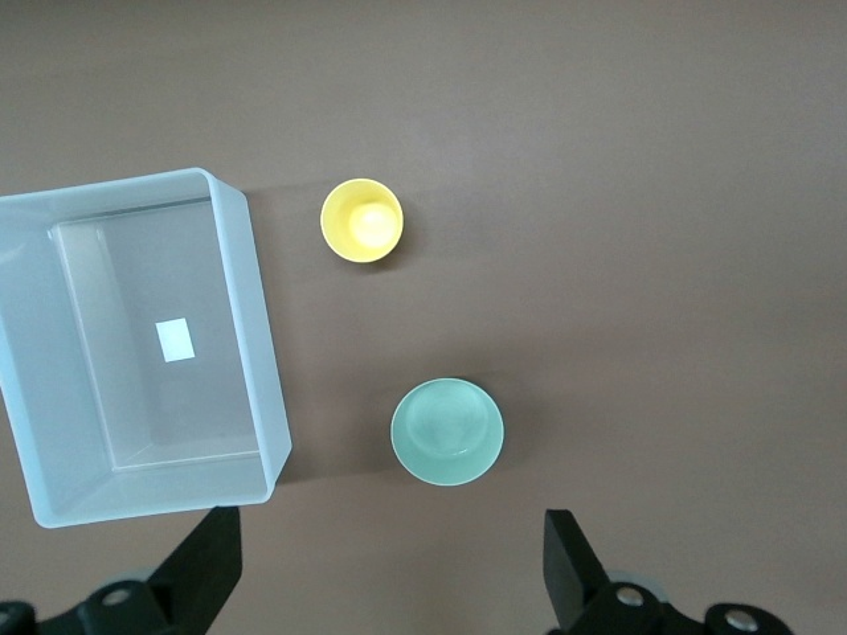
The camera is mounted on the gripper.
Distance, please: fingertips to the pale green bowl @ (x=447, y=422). Something like 43.4 centimetres.
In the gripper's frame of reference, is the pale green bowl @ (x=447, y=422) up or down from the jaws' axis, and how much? It's 9.0 centimetres down.
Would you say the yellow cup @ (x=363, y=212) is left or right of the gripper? Left.
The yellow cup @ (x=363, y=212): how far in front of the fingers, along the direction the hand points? 39.9 centimetres ahead.
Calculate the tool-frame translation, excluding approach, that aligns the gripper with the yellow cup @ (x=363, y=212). Go 5.9 centimetres left and 14.7 centimetres up.
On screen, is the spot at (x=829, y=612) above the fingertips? No.
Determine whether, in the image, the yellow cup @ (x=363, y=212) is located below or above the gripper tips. The yellow cup @ (x=363, y=212) appears above the gripper tips in the image.
